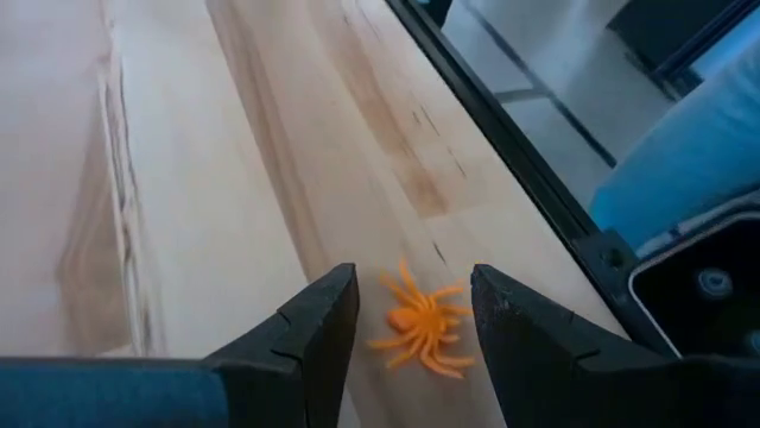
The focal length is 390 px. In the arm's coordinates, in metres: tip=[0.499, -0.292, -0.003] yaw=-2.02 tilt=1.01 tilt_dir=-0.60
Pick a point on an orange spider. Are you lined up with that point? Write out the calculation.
Orange spider: pixel (418, 333)
Where the gripper would land if it went straight down: (414, 289)
Error right in the picture ≈ 0.001 m
Error up in the picture ≈ -0.013 m
Picture right, in the arm's axes = (cos(yaw), sin(yaw)) = (cos(-2.02), sin(-2.02)) = (-0.434, -0.901)
Picture up, in the arm's axes = (-sin(yaw), cos(yaw)) = (0.901, -0.434)
Move = error right × picture right + error up × picture up = 0.001 × (-0.434, -0.901) + (-0.013) × (0.901, -0.434) = (-0.012, 0.005) m
Target = tip + move = (0.499, -0.292) + (-0.012, 0.005) = (0.487, -0.287) m
Length of the move = √((-0.012)² + 0.005²) = 0.013 m
Lined up (within 0.02 m)? 0.013 < 0.02, so yes
